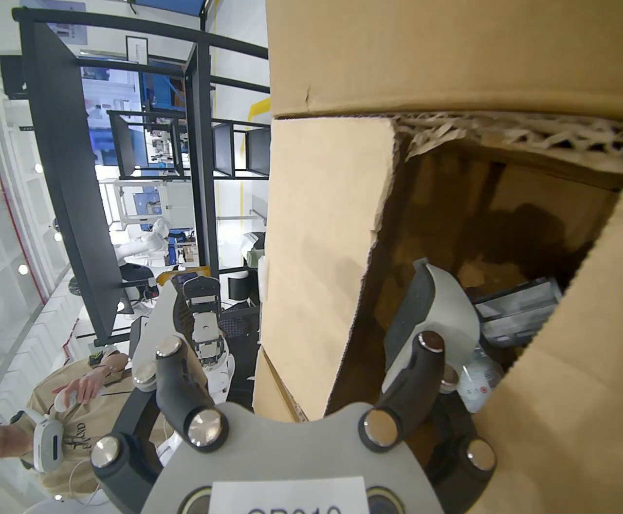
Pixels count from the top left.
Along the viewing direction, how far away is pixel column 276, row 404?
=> About 22.8 centimeters.
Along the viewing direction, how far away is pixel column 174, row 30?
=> About 46.4 centimeters.
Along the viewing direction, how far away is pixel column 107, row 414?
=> About 75.2 centimeters.
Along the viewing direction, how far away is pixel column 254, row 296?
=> About 142.9 centimeters.
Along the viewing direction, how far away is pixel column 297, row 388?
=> About 19.5 centimeters.
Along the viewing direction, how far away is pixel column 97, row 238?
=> About 71.6 centimeters.
